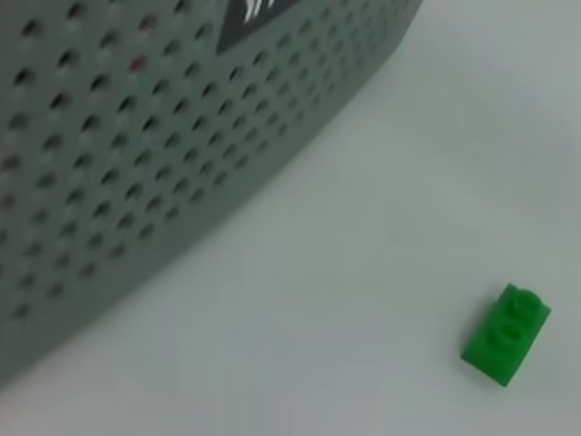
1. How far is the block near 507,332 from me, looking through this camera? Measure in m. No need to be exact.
Somewhere near 0.32m.
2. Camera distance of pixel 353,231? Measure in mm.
Looks like 342mm.
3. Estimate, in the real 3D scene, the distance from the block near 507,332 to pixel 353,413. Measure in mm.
~58mm
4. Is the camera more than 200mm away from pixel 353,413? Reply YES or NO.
YES
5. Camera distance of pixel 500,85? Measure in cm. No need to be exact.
I'd say 42cm.
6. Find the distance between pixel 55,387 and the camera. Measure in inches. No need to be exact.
Somewhere near 11in.
